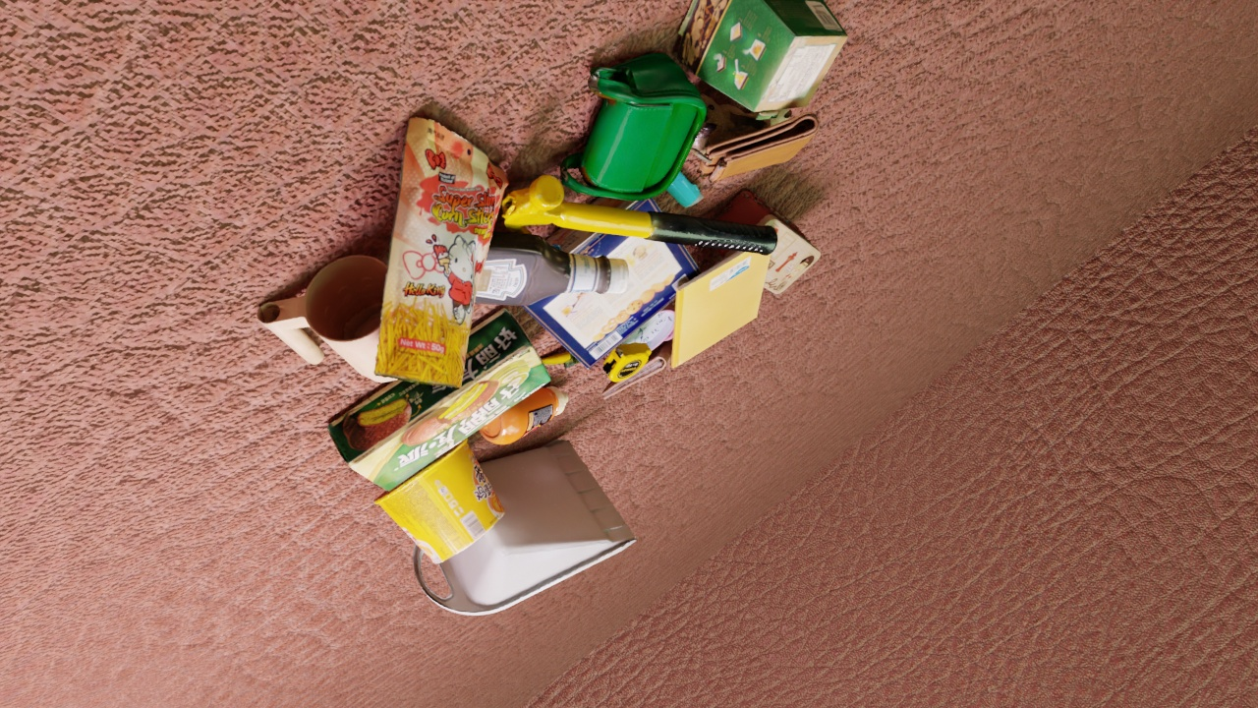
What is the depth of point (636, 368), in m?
1.25
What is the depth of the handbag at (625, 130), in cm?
84.4
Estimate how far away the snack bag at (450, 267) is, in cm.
75.7
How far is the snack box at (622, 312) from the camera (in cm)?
101.6
